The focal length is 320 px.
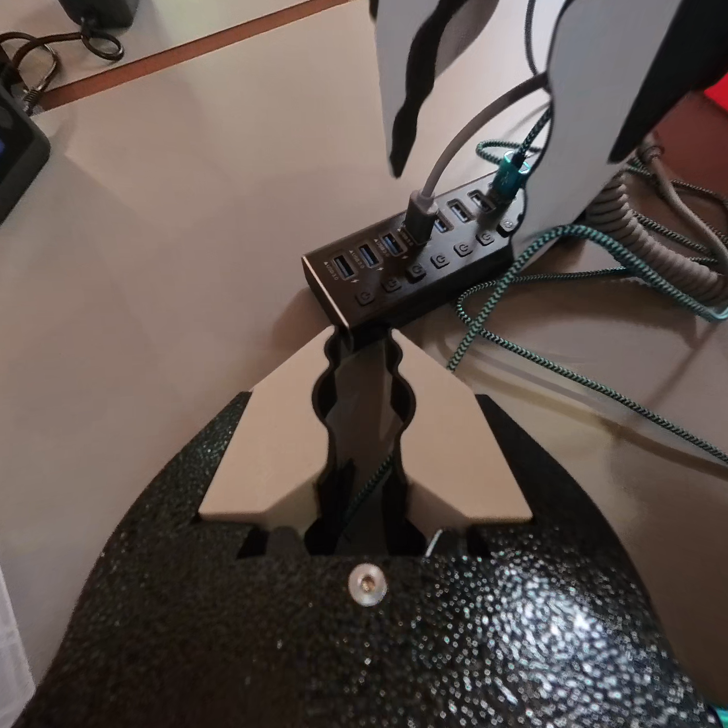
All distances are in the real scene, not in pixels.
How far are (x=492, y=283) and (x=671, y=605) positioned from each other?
15.3 centimetres

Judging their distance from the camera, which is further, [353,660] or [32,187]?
[32,187]

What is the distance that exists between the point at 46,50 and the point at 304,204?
24.5cm

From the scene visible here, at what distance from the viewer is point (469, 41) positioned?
141 millimetres

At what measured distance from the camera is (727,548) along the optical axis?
13.4 centimetres

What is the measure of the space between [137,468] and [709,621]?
23.9cm

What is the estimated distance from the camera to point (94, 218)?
185mm

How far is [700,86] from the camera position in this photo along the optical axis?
0.276 ft

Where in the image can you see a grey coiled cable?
(632, 238)

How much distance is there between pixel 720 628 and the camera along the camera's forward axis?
12.4 cm

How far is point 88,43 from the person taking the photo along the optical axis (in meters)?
0.23

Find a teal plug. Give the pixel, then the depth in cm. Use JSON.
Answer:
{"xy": [509, 179], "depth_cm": 15.8}

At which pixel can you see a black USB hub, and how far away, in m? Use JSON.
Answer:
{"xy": [445, 269], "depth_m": 0.151}

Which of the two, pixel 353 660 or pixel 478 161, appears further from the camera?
pixel 478 161

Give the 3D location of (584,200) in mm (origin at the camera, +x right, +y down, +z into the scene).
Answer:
(74, -55, 107)

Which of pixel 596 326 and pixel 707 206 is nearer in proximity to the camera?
pixel 596 326

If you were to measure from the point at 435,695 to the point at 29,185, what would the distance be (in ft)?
0.97

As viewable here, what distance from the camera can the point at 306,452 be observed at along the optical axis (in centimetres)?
7.6

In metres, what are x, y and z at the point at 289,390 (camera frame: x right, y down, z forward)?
(-0.022, 0.008, 0.095)

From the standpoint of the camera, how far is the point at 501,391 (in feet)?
0.51
